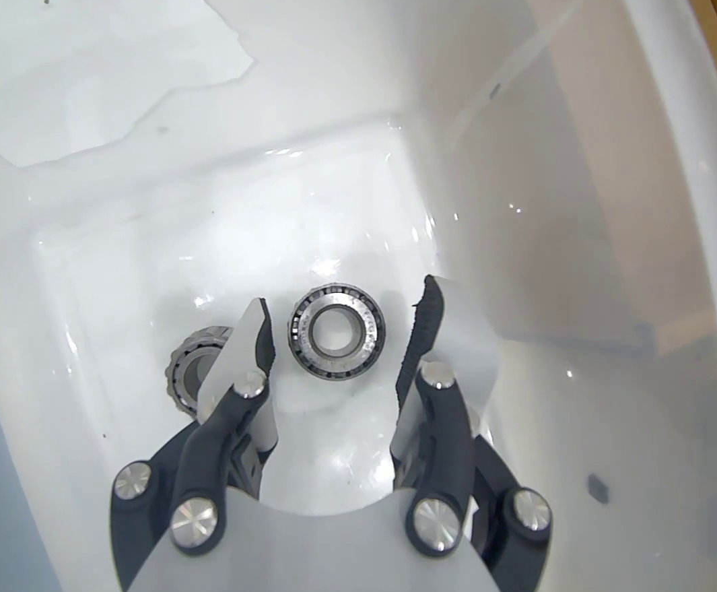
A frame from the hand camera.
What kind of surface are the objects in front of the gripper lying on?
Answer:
The shiny white bottom of a bin
Depth reading at the surface at (137, 29) (cm)?
Answer:
12.9
Of the white bin at (650, 161) and the steel roller bearing at (336, 338), which sits deeper in the scene?
Answer:
steel roller bearing
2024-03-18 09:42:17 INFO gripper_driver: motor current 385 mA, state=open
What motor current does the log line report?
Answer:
385 mA
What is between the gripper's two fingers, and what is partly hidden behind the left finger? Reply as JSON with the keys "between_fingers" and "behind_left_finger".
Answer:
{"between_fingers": "a metal roller bearing", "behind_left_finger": "another metal roller bearing"}
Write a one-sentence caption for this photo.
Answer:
An open robot gripper reaches toward metal roller bearings in a white container.
